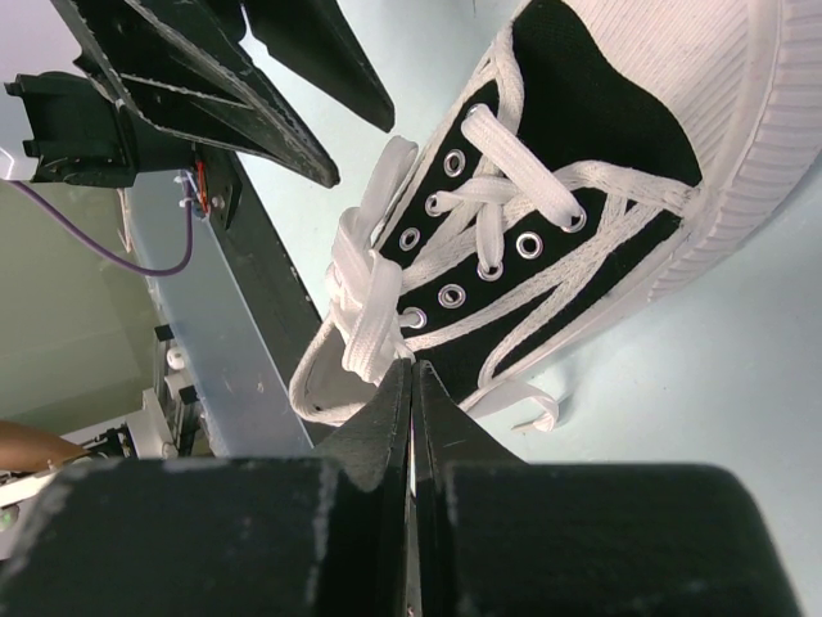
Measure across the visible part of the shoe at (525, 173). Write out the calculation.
Physical size ≈ 9.0 cm
Opposite edges: (455, 104), (653, 298)
Size in the image = √((653 − 455)² + (298 − 104)²) = 277 px
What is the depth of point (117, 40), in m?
0.17
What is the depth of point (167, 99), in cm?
19.0
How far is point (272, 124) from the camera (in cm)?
16.7
